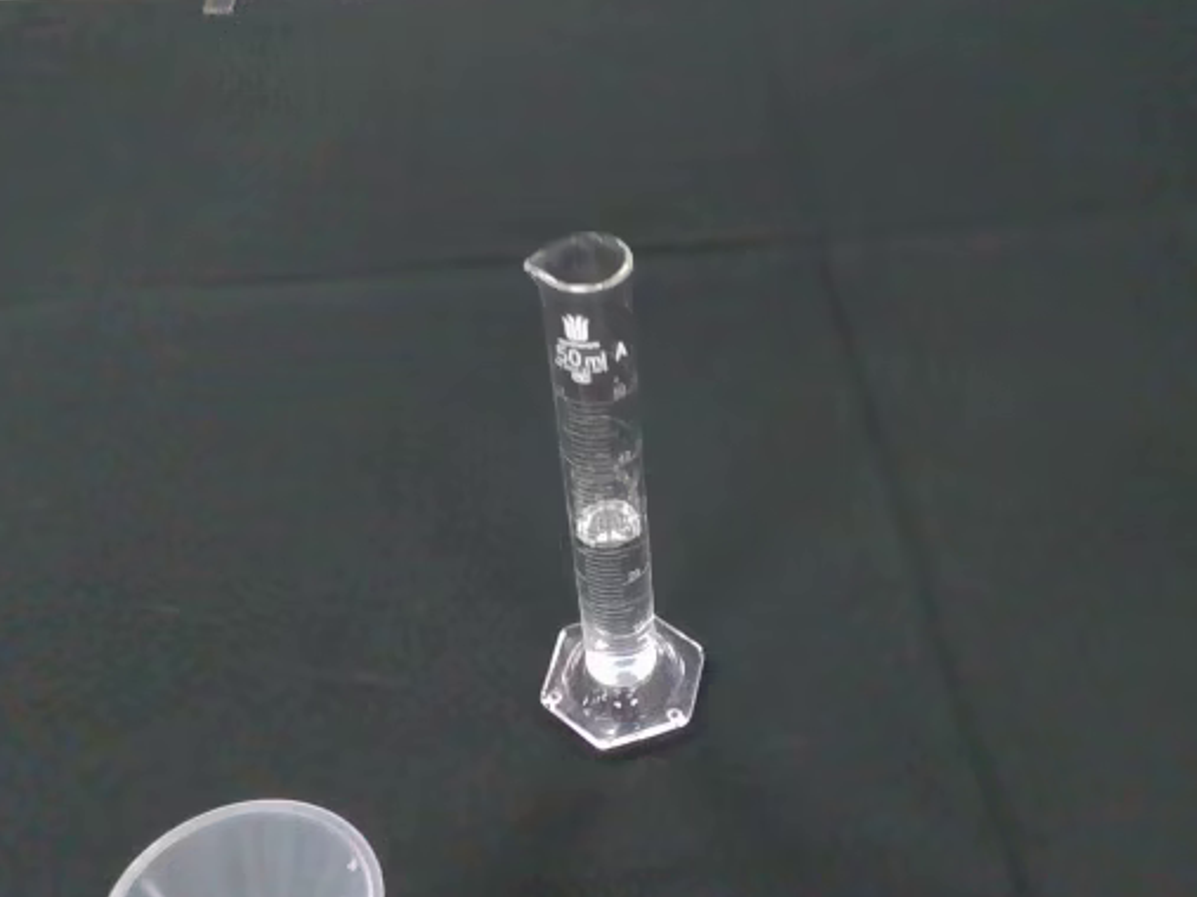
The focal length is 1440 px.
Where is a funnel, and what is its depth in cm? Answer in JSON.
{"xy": [270, 872], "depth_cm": 35.2}
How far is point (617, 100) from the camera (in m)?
0.850
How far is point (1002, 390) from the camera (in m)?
0.653
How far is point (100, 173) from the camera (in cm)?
80.3
